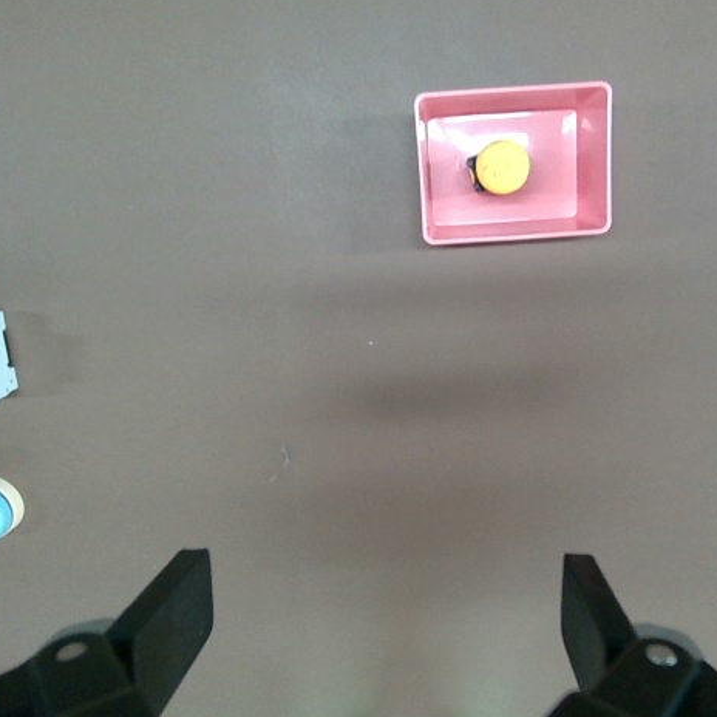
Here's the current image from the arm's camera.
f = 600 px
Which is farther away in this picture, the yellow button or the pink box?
The pink box
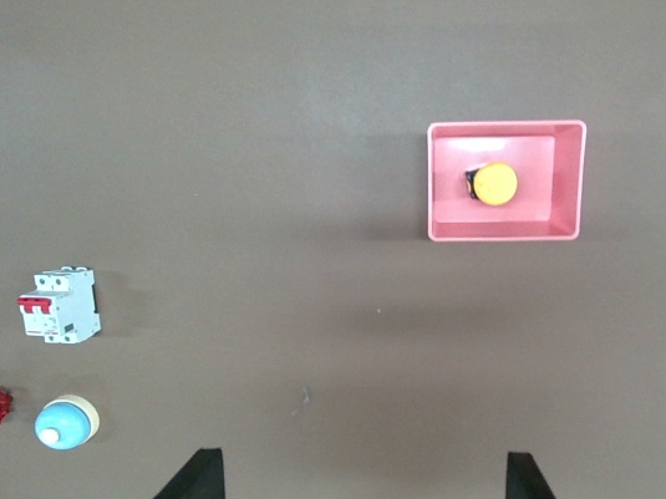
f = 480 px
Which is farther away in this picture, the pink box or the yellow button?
The pink box
